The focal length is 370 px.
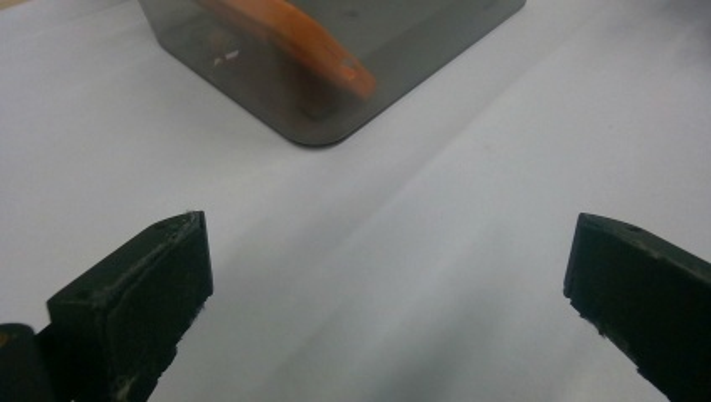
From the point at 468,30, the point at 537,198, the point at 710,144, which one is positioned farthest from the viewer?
the point at 468,30

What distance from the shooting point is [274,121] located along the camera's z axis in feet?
0.605

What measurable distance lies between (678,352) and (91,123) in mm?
251

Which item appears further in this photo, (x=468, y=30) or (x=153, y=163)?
(x=468, y=30)

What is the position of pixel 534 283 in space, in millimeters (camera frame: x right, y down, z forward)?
(72, 33, 145)

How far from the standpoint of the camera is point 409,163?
182 mm

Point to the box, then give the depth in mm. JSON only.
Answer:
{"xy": [322, 126], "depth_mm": 174}

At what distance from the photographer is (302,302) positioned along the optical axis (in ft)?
0.462

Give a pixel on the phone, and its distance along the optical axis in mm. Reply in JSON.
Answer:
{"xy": [294, 39], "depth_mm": 137}

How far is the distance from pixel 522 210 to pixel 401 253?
0.061 m

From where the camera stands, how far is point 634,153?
0.187 metres

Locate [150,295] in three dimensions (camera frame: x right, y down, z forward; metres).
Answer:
(-0.036, 0.017, 0.064)

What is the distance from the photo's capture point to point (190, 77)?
0.220 m

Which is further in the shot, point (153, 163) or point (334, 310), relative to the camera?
point (153, 163)

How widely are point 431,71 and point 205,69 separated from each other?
5.18 inches

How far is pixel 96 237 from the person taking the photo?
15.7cm

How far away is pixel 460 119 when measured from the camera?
0.200 meters

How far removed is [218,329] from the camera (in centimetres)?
13.5

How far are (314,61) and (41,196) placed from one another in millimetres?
144
